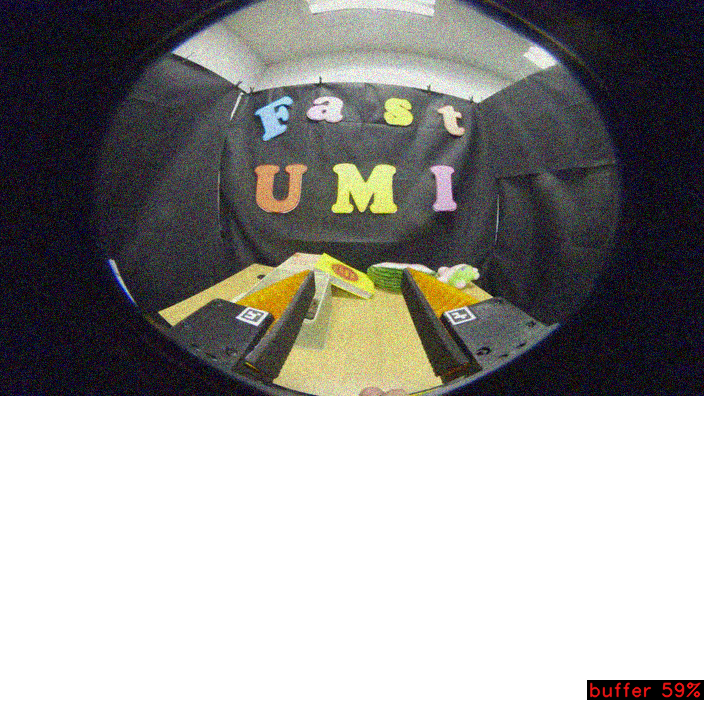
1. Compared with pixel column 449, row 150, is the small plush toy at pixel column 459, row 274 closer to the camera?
Yes
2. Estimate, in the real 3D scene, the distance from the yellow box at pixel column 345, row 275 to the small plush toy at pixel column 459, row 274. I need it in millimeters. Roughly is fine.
467
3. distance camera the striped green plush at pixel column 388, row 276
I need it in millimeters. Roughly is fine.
643
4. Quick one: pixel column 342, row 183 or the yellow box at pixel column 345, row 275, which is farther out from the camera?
pixel column 342, row 183
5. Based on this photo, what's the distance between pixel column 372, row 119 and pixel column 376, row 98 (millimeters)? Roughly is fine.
238
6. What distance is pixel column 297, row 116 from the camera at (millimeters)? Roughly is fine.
1049
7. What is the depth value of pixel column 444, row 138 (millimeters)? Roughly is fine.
988
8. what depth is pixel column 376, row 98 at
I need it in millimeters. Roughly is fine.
1066
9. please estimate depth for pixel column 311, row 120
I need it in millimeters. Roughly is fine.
1047
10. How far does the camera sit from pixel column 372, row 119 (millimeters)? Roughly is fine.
1041
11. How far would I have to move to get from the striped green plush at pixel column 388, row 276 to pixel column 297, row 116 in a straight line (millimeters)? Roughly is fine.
1219
